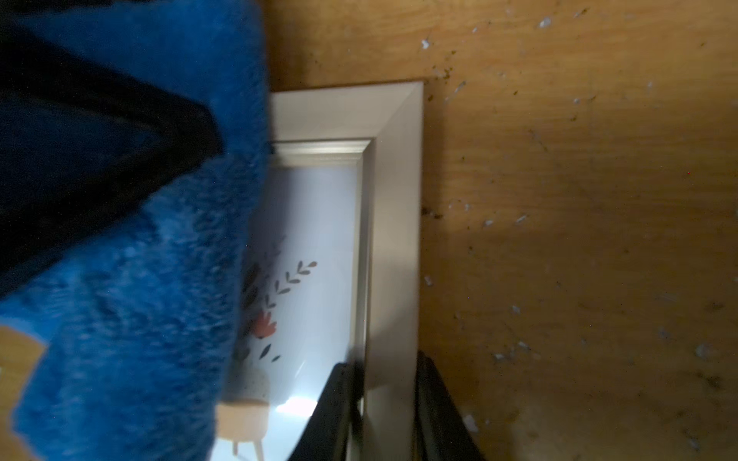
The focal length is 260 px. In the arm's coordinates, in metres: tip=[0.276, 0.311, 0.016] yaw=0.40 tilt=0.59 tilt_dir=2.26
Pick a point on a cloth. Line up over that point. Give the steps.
Cloth: pixel (139, 298)
Spot straight below the gripper: (383, 372)
Gap right in the picture ≈ -0.062 m
Gap up in the picture ≈ 0.030 m
Picture right, in the arm's axes = (cos(yaw), sin(yaw)) = (cos(0.40), sin(0.40)) = (0.921, 0.389)
Picture up, in the arm's axes = (-sin(yaw), cos(yaw)) = (-0.389, 0.921)
Move = gap right × picture right + gap up × picture up = -0.062 × (0.921, 0.389) + 0.030 × (-0.389, 0.921) = (-0.069, 0.004) m
New position = tip + move = (0.276, 0.311) + (-0.069, 0.004) = (0.207, 0.315) m
Distance to move = √((-0.069)² + 0.004²) = 0.069 m
Lined up before the move (within 0.02 m)? 0.069 ≥ 0.02, so no
